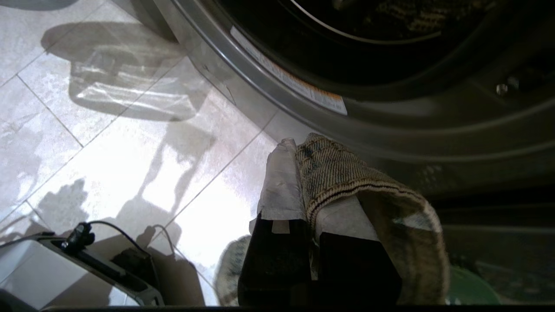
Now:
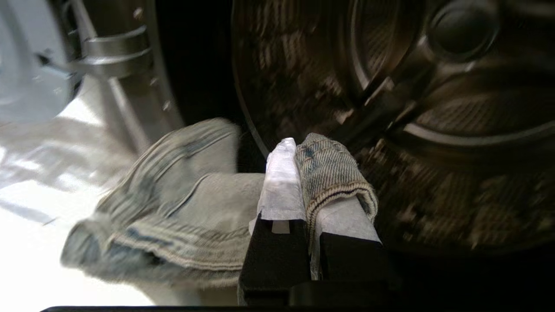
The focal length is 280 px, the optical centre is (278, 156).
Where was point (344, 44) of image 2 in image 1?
out of view
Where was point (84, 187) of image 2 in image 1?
[139, 80]
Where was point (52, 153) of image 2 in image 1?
[105, 56]
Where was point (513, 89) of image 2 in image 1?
out of view
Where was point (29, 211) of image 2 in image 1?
[106, 105]
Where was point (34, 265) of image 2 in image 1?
[124, 143]
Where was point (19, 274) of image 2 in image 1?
[117, 150]
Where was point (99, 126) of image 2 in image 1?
[134, 24]
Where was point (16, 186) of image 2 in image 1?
[89, 87]
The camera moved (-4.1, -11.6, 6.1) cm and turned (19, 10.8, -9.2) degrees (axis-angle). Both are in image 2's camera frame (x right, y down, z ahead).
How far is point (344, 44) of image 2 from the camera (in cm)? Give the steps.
Match in image 1: out of view, so can't triangulate
Depth ≈ 65.8 cm
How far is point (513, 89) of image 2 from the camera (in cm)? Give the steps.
Match in image 1: out of view, so can't triangulate
Depth ≈ 52.8 cm
